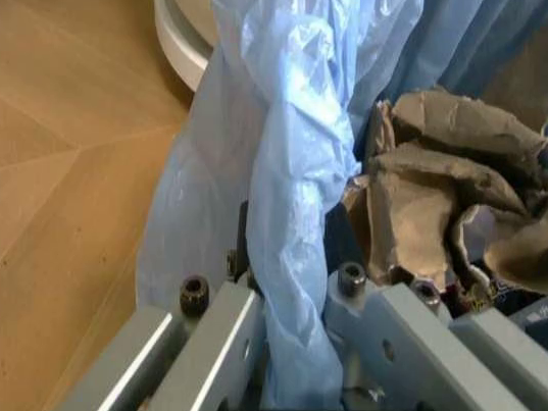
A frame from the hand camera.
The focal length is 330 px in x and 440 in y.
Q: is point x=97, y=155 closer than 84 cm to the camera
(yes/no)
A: yes
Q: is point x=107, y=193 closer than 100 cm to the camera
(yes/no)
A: yes
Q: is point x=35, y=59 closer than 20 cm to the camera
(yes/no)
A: no
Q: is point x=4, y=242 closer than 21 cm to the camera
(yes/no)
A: no
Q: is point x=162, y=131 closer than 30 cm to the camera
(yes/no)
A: no
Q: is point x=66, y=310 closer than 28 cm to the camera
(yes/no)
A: no
